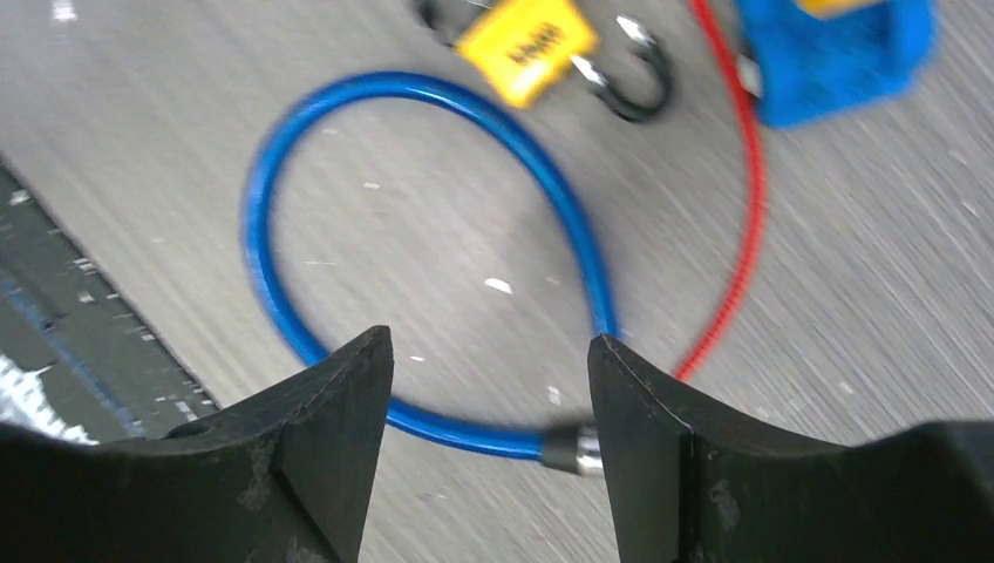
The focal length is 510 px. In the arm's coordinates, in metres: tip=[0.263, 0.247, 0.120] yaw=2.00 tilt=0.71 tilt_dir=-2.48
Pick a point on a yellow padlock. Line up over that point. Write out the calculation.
Yellow padlock: at (529, 38)
Going straight down, the gripper lands at: (537, 276)
Gap right in the image ≈ 0.000 m
Gap up in the image ≈ 0.102 m
Image right, in the arm's axes = (cos(yaw), sin(yaw)) = (cos(2.00), sin(2.00)) = (-0.416, 0.909)
Image up, in the arm's axes = (-sin(yaw), cos(yaw)) = (-0.909, -0.416)
Move = gap right × image right + gap up × image up = 0.000 × (-0.416, 0.909) + 0.102 × (-0.909, -0.416) = (-0.093, -0.042) m
New position = tip + move = (0.263, 0.247) + (-0.093, -0.042) = (0.170, 0.205) m
Distance to move = √((-0.093)² + (-0.042)²) = 0.102 m
Lined up before the move (within 0.02 m)? 0.102 ≥ 0.02, so no
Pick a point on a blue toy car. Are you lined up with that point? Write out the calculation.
Blue toy car: at (826, 63)
Going straight down, the gripper lands at: (537, 276)
Gap right in the image ≈ 0.111 m
Gap up in the image ≈ 0.089 m
Image right, in the arm's axes = (cos(yaw), sin(yaw)) = (cos(2.00), sin(2.00)) = (-0.416, 0.909)
Image up, in the arm's axes = (-sin(yaw), cos(yaw)) = (-0.909, -0.416)
Move = gap right × image right + gap up × image up = 0.111 × (-0.416, 0.909) + 0.089 × (-0.909, -0.416) = (-0.127, 0.064) m
New position = tip + move = (0.263, 0.247) + (-0.127, 0.064) = (0.136, 0.311) m
Distance to move = √((-0.127)² + 0.064²) = 0.142 m
Lined up (within 0.02 m)? 0.142 ≥ 0.02, so no
